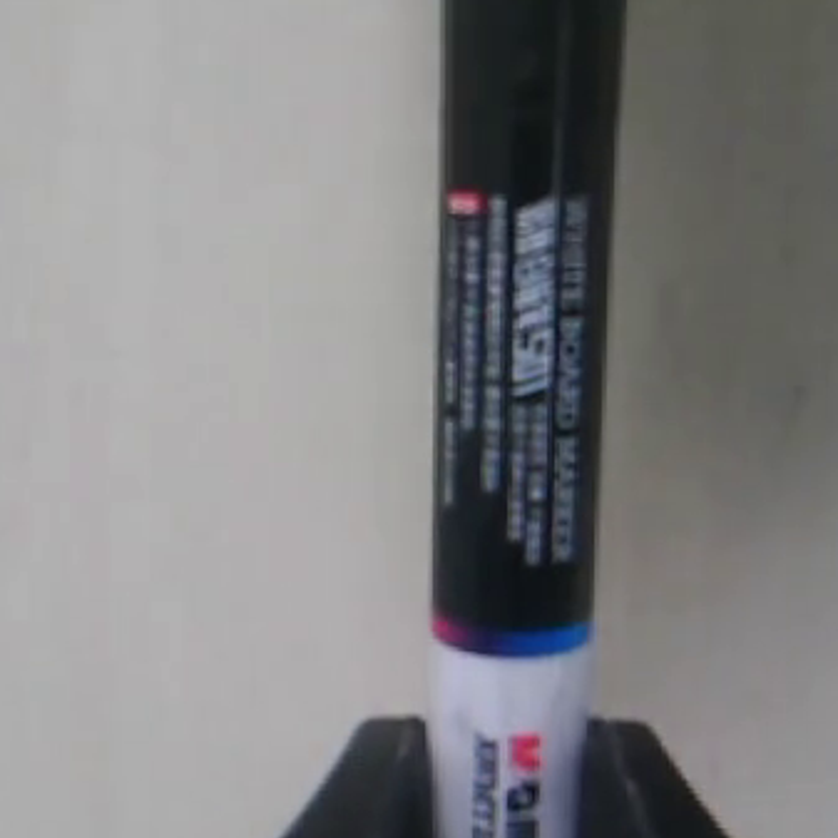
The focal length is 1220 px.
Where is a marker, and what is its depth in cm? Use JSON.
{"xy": [533, 8], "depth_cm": 8.9}
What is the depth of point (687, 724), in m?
0.158
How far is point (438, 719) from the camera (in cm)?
10.6
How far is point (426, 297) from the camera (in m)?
0.145
